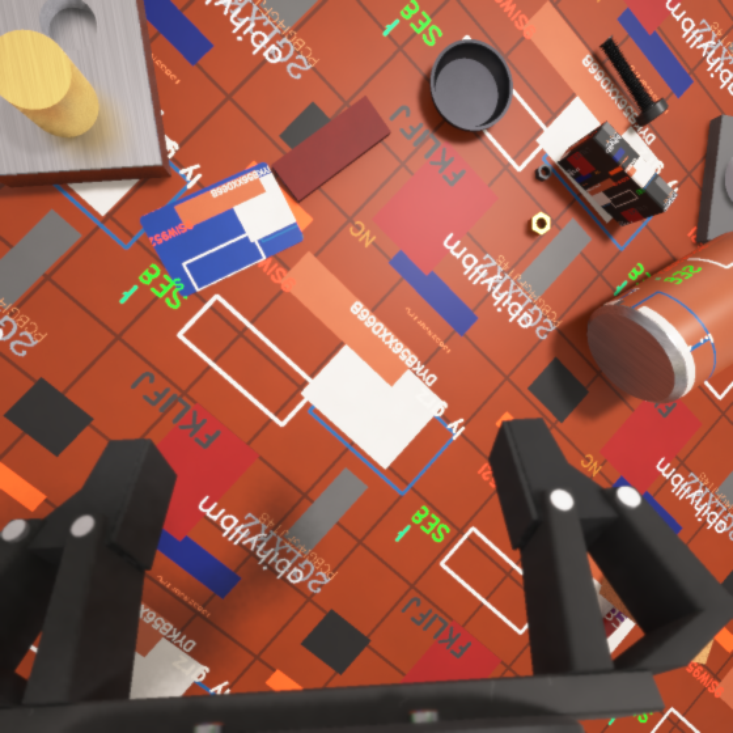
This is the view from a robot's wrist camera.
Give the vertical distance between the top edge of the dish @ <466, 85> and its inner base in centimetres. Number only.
0.9
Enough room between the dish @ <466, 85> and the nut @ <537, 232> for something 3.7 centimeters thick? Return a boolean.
true
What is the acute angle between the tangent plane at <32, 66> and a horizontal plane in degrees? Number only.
0
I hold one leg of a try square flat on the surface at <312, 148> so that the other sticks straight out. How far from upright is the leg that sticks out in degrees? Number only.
0
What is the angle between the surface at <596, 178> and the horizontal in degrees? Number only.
90
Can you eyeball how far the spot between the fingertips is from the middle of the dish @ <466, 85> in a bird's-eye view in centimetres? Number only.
22.1
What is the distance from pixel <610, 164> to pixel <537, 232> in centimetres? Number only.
5.7
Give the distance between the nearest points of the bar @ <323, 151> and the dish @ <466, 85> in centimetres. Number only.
3.2
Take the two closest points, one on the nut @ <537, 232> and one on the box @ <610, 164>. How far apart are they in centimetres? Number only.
3.6
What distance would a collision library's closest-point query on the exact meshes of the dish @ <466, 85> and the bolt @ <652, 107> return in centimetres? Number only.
7.2
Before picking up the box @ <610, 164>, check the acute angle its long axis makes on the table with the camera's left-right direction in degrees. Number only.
38
